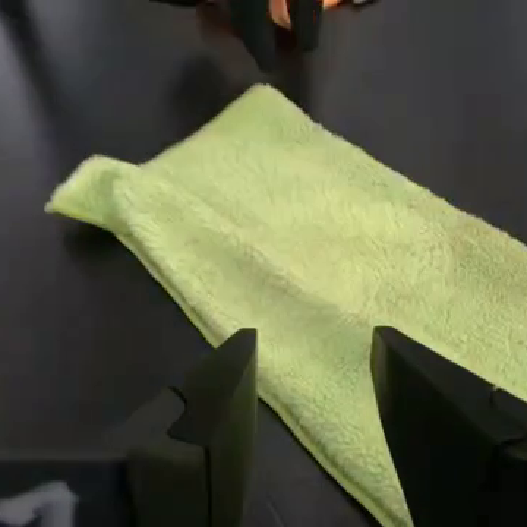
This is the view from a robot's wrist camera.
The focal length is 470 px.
Q1. The lime green towel at (293, 242) within 56 mm of the fingers' ends? (yes/no)
A1. No.

